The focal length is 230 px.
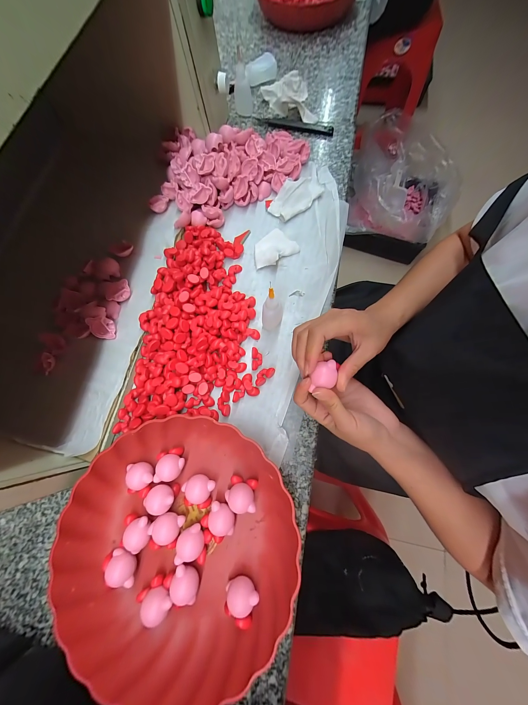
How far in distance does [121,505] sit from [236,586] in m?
0.16

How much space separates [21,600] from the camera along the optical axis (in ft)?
0.85

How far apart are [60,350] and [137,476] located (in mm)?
208

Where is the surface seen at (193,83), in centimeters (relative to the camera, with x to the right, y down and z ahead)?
(-10.6, -40.8, 34.4)

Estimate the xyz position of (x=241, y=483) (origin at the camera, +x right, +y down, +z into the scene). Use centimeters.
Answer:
(-2.6, 15.2, 26.3)

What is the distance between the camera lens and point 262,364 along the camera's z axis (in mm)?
313

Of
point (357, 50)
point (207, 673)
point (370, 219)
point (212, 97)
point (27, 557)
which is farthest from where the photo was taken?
point (370, 219)

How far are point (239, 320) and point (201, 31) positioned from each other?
1.390 ft

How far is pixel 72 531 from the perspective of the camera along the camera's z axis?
0.24m

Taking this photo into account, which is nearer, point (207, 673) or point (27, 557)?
point (207, 673)

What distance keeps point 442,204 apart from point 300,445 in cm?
134.6

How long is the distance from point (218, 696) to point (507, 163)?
1.82m

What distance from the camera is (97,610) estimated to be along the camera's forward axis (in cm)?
23.4

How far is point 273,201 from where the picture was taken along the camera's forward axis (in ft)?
1.25

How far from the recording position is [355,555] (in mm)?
445

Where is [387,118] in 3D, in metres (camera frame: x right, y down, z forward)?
(0.662, -1.251, 1.212)

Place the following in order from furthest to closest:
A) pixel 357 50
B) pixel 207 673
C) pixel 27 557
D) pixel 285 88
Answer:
pixel 357 50 > pixel 285 88 > pixel 27 557 > pixel 207 673

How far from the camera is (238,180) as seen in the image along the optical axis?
0.36 meters

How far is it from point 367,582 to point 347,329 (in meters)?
0.51

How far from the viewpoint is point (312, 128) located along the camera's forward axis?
430 millimetres

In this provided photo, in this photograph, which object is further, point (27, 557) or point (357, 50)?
point (357, 50)

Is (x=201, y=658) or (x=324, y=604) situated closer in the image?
(x=201, y=658)

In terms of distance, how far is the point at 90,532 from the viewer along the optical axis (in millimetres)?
254
